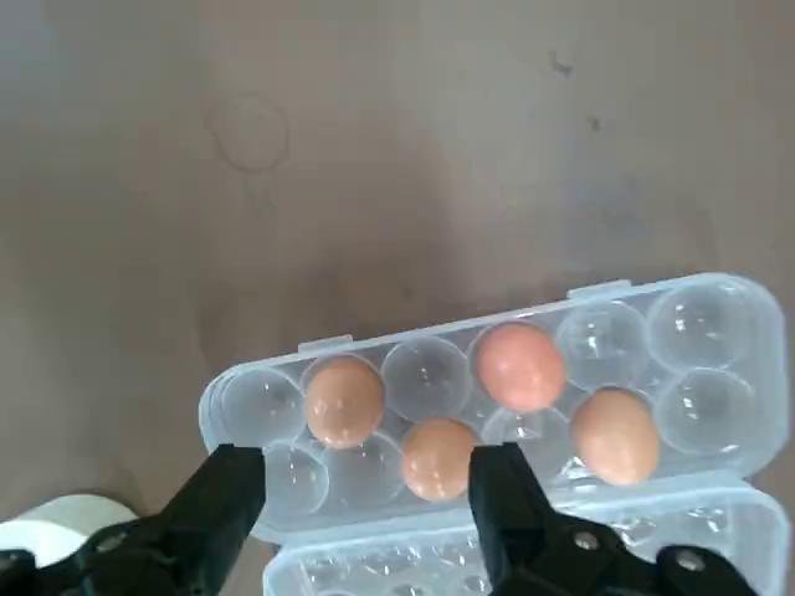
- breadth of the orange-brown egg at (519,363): 4.6 centimeters
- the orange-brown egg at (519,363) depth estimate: 23.7 centimeters
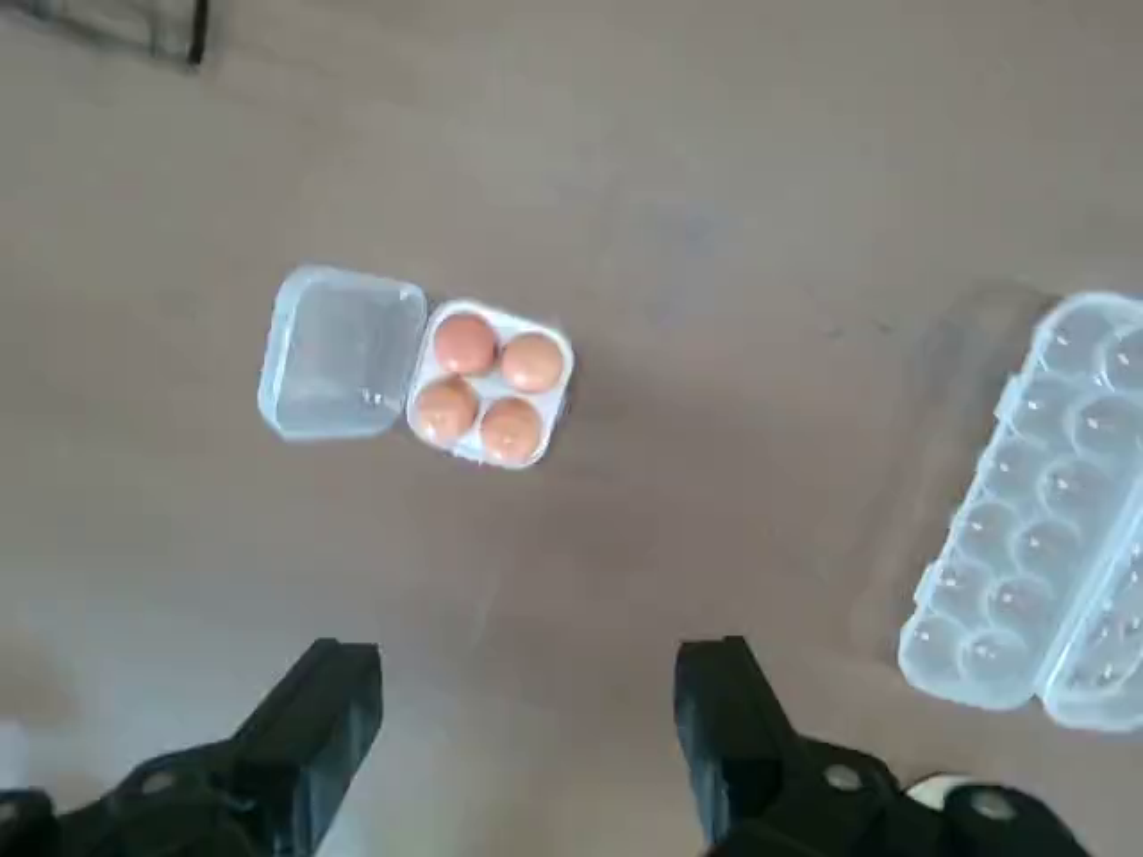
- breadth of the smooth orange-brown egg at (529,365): 4.2 centimeters
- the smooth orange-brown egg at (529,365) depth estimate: 46.0 centimeters
